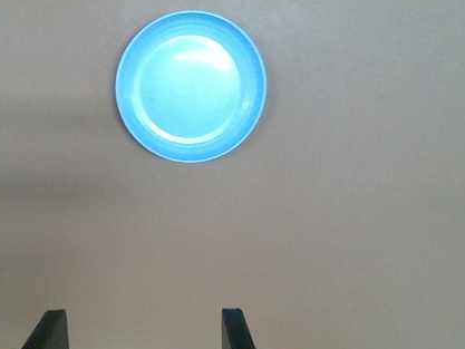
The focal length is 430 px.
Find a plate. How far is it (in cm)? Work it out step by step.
Location: (190, 83)
Opposite edges: (191, 11), (191, 162)
Span in the image = 162 − 11 = 151 px
Real span ≈ 19.6 cm
Depth = focal length × real span ÷ span in the image = 430 × 19.6 ÷ 151 = 55.8 cm
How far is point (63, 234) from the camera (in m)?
0.63
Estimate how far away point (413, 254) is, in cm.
65.6
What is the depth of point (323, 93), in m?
0.59
